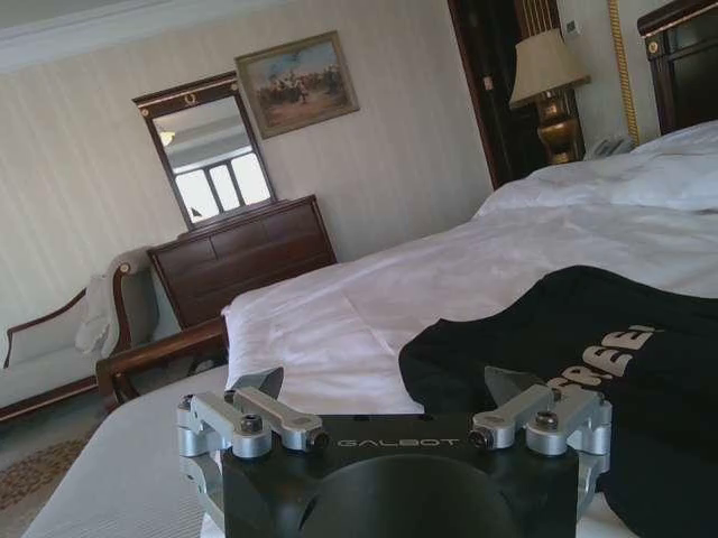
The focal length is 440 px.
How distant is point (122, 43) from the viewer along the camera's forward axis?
10.029 feet

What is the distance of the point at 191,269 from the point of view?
9.615ft

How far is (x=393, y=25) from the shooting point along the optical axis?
3.44 metres

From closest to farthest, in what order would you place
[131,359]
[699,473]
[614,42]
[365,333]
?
1. [699,473]
2. [365,333]
3. [131,359]
4. [614,42]

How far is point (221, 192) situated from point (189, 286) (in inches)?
31.56

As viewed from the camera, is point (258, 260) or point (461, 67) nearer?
point (258, 260)

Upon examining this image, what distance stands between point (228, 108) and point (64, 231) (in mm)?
1473

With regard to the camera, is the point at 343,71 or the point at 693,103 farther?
the point at 343,71

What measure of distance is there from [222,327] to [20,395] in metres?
1.98

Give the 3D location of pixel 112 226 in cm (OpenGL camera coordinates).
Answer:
(-180.5, 36.1, -322.0)

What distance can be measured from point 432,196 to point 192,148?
1924mm

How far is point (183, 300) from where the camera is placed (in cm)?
295.4

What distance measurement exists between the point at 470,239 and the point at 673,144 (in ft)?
3.18

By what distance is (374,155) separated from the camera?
357.0cm

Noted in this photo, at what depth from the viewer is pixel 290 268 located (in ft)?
10.10

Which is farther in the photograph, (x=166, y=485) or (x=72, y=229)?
(x=72, y=229)

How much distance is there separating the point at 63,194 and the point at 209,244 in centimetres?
117.8

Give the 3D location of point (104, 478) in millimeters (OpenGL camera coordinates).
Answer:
(-581, -461, -1003)

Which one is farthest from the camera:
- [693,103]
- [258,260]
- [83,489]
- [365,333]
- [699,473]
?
[258,260]

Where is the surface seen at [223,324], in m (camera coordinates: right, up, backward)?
(-0.478, -0.171, -1.559)

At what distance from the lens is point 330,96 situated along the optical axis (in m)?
3.42

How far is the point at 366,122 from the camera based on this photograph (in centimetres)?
351.7

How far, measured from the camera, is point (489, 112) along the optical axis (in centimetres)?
357.8
